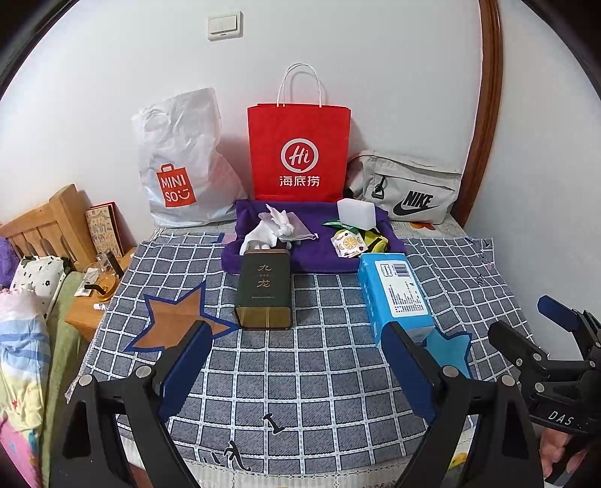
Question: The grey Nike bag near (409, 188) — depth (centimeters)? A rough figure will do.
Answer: It's roughly 53 cm from the lens.

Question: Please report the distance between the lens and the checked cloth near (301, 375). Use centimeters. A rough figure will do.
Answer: Looks like 29 cm.

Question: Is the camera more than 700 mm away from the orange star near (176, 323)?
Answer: No

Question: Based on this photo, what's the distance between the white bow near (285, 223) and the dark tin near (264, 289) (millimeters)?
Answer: About 178 mm apart.

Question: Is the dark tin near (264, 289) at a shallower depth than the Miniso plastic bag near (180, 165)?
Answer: Yes

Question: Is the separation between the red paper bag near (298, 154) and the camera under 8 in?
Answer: No

